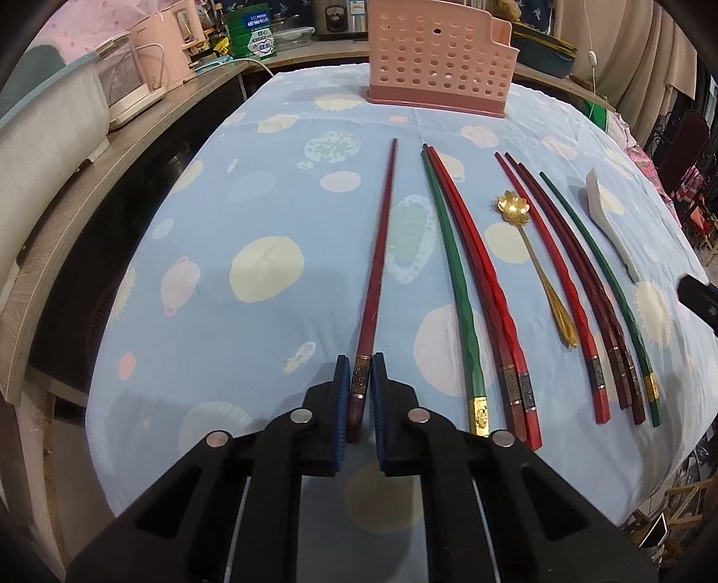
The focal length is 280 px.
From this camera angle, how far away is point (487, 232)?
166 millimetres

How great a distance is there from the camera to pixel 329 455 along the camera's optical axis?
0.211ft

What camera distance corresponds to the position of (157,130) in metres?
0.246

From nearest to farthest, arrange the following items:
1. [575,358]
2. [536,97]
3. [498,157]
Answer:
[575,358] → [498,157] → [536,97]

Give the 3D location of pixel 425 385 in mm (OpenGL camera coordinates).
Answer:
(30, -43, -119)

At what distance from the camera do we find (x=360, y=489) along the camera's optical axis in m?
0.094

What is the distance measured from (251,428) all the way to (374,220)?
0.453 ft

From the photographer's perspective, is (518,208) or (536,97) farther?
(536,97)

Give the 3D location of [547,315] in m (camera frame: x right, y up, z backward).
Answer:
(0.109, -0.015, -0.132)

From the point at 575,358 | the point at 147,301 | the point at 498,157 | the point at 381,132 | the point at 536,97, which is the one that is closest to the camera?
the point at 575,358

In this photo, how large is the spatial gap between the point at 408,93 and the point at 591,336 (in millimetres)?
311

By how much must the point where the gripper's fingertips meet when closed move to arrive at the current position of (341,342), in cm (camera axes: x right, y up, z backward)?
(-0.9, 1.0, -0.1)

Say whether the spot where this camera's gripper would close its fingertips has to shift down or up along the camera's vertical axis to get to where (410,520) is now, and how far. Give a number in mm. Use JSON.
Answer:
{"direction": "down", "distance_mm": 62}

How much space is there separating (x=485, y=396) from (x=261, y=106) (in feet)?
1.314

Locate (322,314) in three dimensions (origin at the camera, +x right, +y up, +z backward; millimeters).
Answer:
(-19, -12, -139)

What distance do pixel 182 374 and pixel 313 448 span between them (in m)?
0.100

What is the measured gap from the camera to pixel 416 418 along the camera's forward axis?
75mm

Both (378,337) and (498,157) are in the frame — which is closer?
(378,337)

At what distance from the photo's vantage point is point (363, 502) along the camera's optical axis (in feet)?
0.299

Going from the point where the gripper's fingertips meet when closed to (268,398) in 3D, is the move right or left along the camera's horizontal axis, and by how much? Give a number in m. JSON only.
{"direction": "left", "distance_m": 0.043}

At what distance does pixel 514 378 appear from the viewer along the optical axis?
0.374 ft

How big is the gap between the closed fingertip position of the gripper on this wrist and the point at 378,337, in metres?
0.016

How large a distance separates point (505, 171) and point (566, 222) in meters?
0.070

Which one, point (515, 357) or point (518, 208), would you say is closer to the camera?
point (515, 357)

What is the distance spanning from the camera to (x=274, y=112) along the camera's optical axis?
27.7 centimetres

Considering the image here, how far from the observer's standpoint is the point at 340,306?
0.141 metres

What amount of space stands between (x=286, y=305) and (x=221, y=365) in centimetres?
4.8
